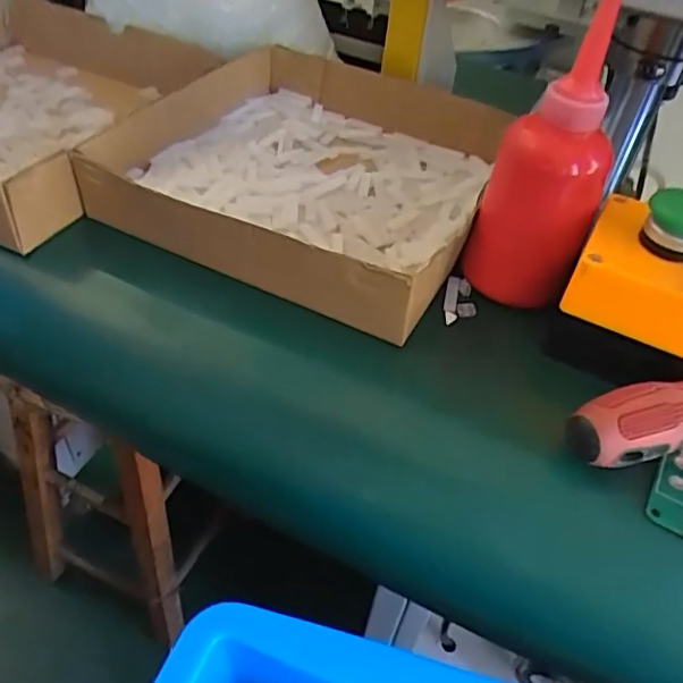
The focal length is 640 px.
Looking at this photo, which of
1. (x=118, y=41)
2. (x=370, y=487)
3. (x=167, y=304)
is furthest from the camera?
(x=118, y=41)

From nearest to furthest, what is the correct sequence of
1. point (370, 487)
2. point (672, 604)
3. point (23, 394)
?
1. point (672, 604)
2. point (370, 487)
3. point (23, 394)

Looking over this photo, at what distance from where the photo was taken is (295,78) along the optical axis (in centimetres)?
52.7

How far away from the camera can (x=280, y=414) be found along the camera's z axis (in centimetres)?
33.6

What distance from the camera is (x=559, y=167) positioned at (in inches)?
12.52

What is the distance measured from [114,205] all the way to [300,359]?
0.484ft

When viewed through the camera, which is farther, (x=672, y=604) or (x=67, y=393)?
(x=67, y=393)

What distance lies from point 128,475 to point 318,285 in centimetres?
55.3

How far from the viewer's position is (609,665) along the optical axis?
28.5cm

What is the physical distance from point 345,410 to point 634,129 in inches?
16.94

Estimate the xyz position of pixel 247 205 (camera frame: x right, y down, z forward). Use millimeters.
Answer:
(-61, -88, 412)

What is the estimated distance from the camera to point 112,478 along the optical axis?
81.9 centimetres

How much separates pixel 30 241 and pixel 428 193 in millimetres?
259

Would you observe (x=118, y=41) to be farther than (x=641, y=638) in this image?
Yes

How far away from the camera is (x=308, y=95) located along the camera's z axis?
0.529 metres

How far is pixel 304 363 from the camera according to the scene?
33.9cm

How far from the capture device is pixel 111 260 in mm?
380

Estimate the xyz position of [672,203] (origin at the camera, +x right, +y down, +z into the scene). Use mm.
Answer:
(158, -66, 303)

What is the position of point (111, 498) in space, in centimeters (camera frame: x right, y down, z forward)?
(-30.5, 20.9, 84.4)

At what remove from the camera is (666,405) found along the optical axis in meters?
0.281

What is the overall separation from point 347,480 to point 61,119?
0.347 m

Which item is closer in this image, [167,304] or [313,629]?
[313,629]

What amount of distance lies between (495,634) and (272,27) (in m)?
0.523
